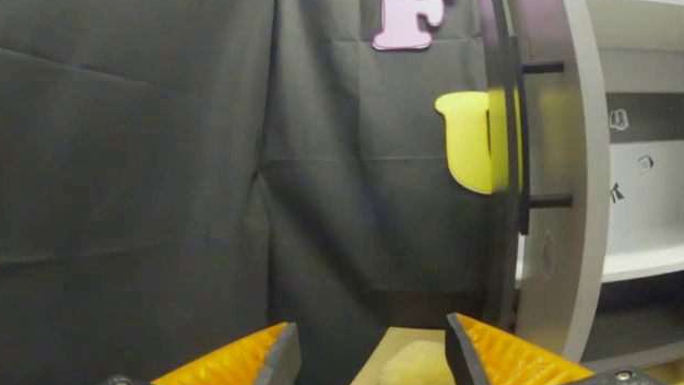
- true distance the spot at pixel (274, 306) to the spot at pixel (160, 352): 45.0 cm
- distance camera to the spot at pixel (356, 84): 97.5 cm
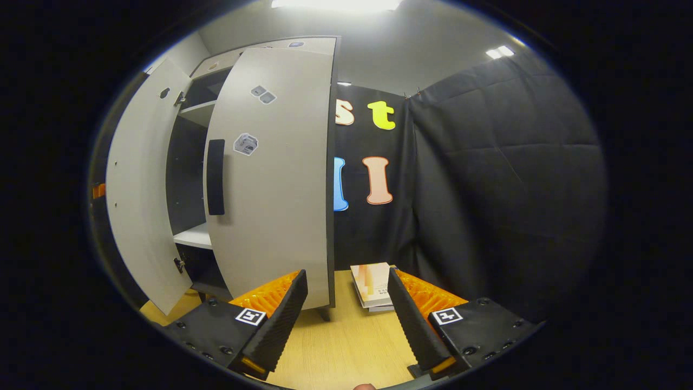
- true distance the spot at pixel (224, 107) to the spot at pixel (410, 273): 131.6 cm
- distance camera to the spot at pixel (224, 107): 26.1 cm
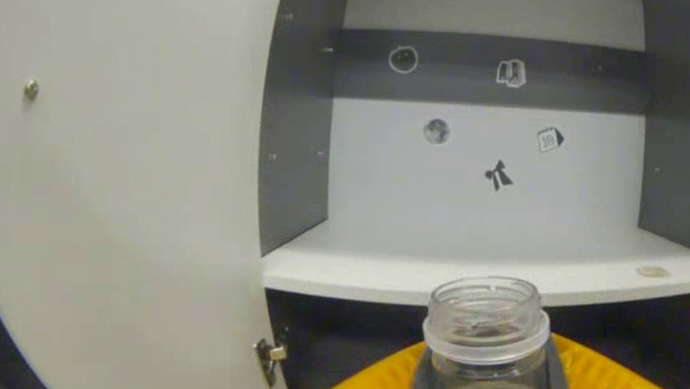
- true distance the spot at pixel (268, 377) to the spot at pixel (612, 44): 70.8 cm
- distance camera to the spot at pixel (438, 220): 60.8 cm
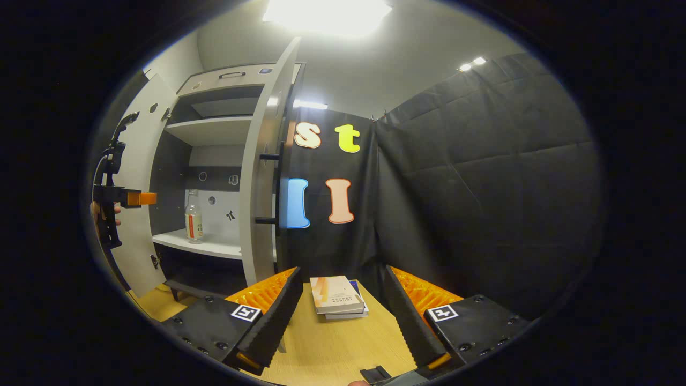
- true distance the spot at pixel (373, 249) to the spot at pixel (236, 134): 105.6 cm
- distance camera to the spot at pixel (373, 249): 106.2 cm
